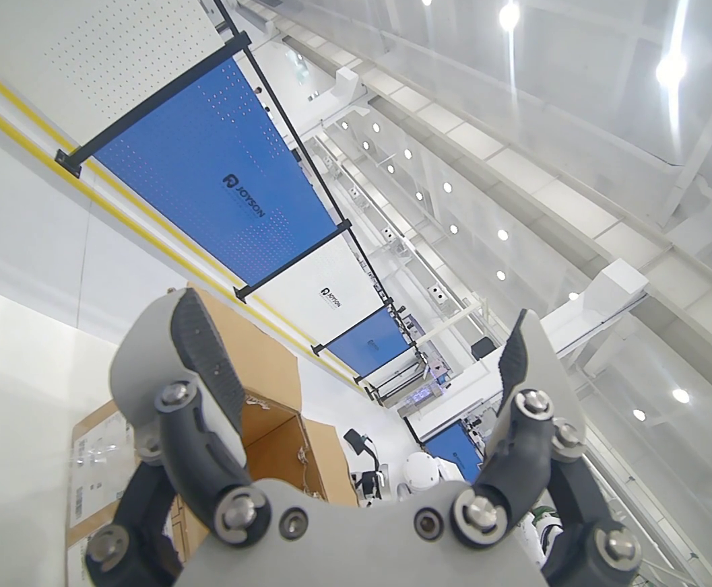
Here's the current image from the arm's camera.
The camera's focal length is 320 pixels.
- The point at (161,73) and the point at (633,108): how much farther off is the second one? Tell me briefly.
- 5.4 feet more distance.
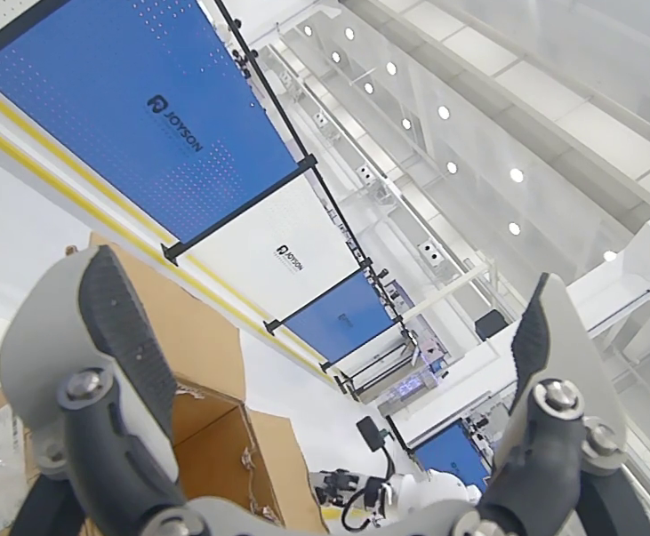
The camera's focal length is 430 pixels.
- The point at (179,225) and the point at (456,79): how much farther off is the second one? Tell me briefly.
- 11.2 feet more distance.
